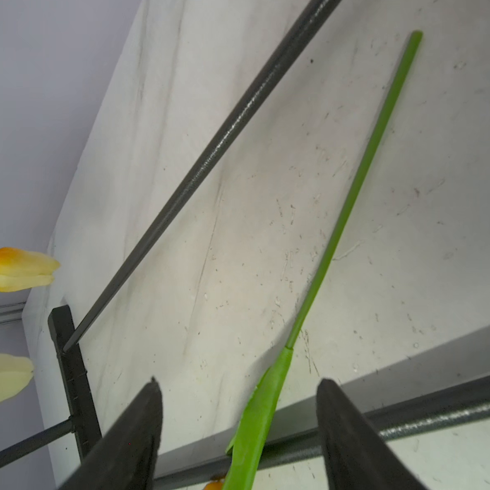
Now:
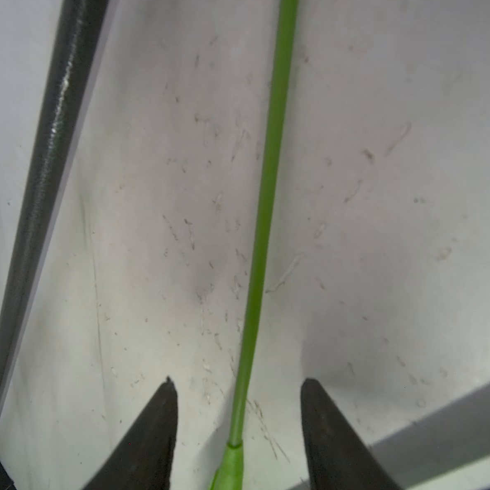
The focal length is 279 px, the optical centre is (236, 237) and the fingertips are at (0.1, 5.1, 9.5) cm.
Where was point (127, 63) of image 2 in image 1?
[281, 105]
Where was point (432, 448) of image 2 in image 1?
[416, 375]
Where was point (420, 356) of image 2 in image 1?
[421, 315]
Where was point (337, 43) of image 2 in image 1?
[412, 128]
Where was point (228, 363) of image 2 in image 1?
[294, 302]
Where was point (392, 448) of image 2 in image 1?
[391, 373]
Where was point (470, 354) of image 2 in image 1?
[452, 318]
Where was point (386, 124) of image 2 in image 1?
[431, 177]
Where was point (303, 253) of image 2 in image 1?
[363, 240]
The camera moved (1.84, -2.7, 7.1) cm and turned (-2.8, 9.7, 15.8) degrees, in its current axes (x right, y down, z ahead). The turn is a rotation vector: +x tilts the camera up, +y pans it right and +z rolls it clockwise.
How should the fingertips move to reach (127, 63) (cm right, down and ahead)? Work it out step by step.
Match in image 1: (281, 105)
Lens distortion: small
Corrected for the turn = (281, 105) rotated by (2.8, -9.7, -15.8) degrees = (194, 87)
Shift in x = 194 - 127 = 67 px
Pixels from centre = 194 - 236 = -42 px
Depth = (focal length * move right - pixels from centre * move ahead) / shift = (279 * 1.84 - (-42) * 7.1) / 67 = (513.36 - (-298.2)) / 67 = 811.56 / 67 = 12.1 cm
Right of the camera ~ -4.7 cm
Down from the camera ~ -7.1 cm
From the fingertips = (right, down, depth) - fingertips = (-4.7, -7.1, 12.1) - (0.1, 5.1, 9.5) = (-4.8, -12.2, 2.6) cm
Is that point where the fingertips would close? no
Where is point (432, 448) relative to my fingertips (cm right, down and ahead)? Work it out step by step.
Match in image 1: (416, 375)
Lens distortion: small
Corrected for the turn = (416, 375) rotated by (2.8, -9.7, -15.8) degrees = (378, 305)
Shift in y = 305 - 448 = -143 px
Pixels from centre = 305 - 237 = 68 px
Depth = (focal length * move down - pixels from centre * move ahead) / shift = (279 * (-2.7) - 68 * 7.1) / (-143) = (-753.3 - 482.8) / (-143) = -1236.1 / (-143) = 8.6 cm
Right of the camera ~ 6.1 cm
Down from the camera ~ 6.1 cm
From the fingertips = (right, down, depth) - fingertips = (6.1, 6.1, 8.6) - (0.1, 5.1, 9.5) = (6.0, 1.0, -0.9) cm
Is that point where the fingertips would close? no
